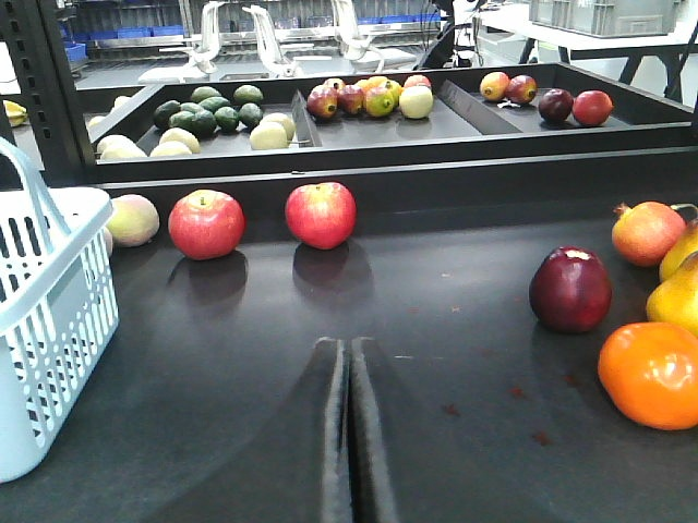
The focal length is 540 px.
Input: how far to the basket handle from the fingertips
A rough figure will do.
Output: 39 cm
